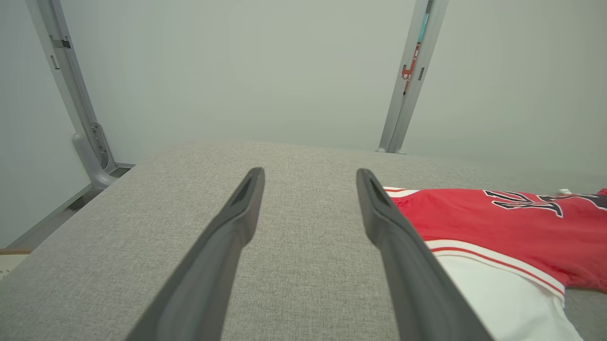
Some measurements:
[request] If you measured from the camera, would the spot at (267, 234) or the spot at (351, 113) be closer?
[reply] the spot at (267, 234)
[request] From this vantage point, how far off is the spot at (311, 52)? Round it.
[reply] approx. 63 cm
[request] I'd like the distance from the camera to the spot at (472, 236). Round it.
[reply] approx. 23 cm
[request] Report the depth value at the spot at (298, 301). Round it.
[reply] approx. 19 cm
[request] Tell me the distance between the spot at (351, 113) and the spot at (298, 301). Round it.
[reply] approx. 61 cm
